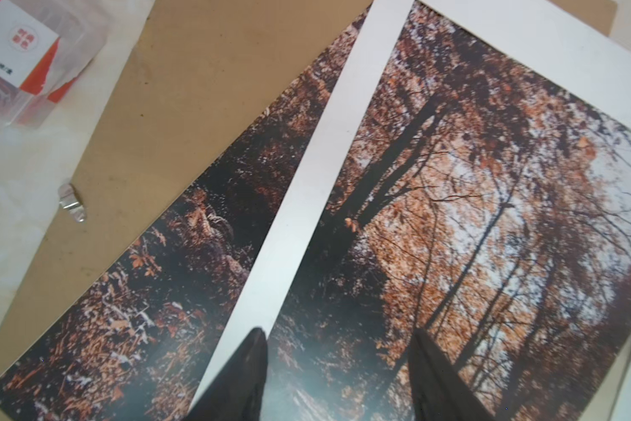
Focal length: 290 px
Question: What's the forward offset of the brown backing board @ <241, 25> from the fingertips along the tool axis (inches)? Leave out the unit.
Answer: 5.8

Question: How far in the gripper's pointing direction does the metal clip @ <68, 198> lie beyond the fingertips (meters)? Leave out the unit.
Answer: 0.084

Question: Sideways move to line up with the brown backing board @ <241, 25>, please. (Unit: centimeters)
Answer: left: 5.9

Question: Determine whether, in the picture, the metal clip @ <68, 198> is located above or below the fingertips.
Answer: above

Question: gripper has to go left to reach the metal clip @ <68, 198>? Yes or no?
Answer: yes

